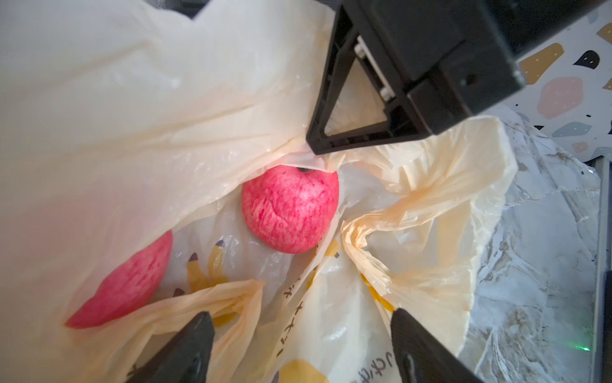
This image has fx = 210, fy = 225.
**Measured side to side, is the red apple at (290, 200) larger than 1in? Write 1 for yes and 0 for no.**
1

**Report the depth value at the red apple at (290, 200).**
0.134m.

